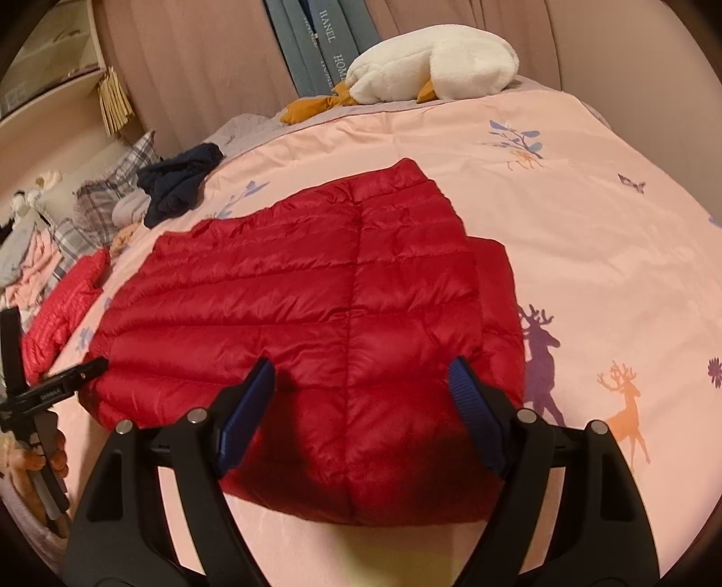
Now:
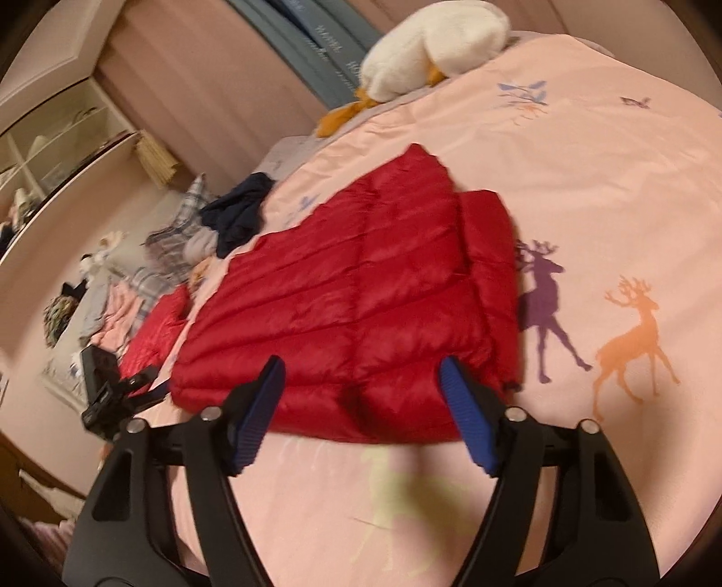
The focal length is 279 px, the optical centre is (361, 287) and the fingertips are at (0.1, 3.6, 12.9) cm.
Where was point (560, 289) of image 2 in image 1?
[556, 365]
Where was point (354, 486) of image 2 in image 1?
[320, 555]
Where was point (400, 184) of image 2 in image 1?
[392, 204]
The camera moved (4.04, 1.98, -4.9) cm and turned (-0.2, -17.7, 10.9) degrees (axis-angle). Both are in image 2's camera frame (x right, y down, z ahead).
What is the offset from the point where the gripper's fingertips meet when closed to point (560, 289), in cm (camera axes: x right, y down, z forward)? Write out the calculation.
Match in image 1: (556, 365)
Lens distortion: too large to triangulate
Estimated depth ≈ 14.3 cm
Right of the camera ≈ 12.6 cm
Down from the camera ≈ 0.1 cm
Offset = (right, down, depth) - fingertips = (12.6, 0.1, 14.3) - (0.1, 3.6, 12.9) = (12.5, -3.5, 1.4) cm
Would the fingertips close on that exact spot? no
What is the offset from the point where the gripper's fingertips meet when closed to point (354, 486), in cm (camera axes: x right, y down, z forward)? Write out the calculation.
Match in image 1: (320, 555)
Lens distortion: significant, but it mostly cancels in the depth
With the camera's turn undone = (320, 555) rotated by (0.2, 17.7, -10.9) degrees = (460, 556)
Disparity in x = 460 - 354 = 106 px
Pixels from centre = 460 - 361 = 99 px
Depth = (focal length · move right - pixels from centre · move ahead) / disparity = (279 · 4.04 - 99 · (-4.9)) / 106 = (1127.16 - (-485.1)) / 106 = 1612.26 / 106 = 15.2 cm
Right of the camera ≈ -0.5 cm
Down from the camera ≈ 13.4 cm
Offset = (right, down, depth) - fingertips = (-0.5, 13.4, 15.2) - (0.1, 3.6, 12.9) = (-0.6, 9.8, 2.3) cm
Would the fingertips close on that exact spot? no
